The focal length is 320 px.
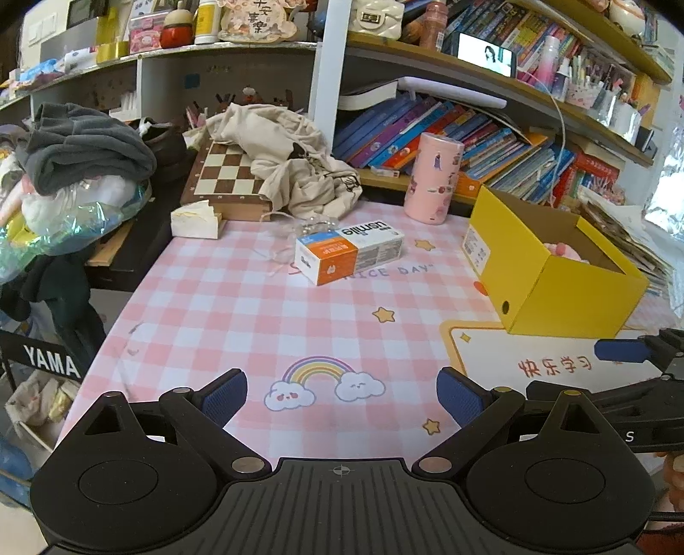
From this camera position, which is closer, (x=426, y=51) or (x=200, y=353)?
(x=200, y=353)

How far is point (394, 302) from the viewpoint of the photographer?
14.91 inches

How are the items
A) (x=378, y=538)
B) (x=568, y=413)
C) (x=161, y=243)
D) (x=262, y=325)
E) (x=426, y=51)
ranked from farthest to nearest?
(x=426, y=51) → (x=161, y=243) → (x=262, y=325) → (x=568, y=413) → (x=378, y=538)

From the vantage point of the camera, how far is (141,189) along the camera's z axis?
1.326 feet

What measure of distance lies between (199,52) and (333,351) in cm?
75.4

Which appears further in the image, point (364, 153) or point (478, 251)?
point (364, 153)

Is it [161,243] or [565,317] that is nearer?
[565,317]

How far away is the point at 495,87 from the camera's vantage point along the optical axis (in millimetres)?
565

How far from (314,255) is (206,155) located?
307mm

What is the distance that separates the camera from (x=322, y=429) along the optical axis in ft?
0.783

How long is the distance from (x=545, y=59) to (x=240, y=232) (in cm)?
74.7

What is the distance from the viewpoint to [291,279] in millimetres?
386

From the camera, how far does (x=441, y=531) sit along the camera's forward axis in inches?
1.60

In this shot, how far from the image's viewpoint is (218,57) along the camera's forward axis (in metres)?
0.634

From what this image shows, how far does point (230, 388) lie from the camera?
0.383 ft

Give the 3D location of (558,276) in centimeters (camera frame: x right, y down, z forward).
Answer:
(24.4, -2.1, 30.3)

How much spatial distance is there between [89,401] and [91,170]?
299mm

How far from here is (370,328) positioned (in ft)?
1.110

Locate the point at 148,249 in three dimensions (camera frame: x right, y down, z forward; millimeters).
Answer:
(-265, -62, 374)

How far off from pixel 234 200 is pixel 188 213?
0.240 ft

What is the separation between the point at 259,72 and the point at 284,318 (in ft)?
2.379

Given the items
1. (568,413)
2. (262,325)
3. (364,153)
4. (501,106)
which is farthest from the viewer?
(364,153)

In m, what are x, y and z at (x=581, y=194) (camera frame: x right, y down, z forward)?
(0.659, -0.279, 0.669)
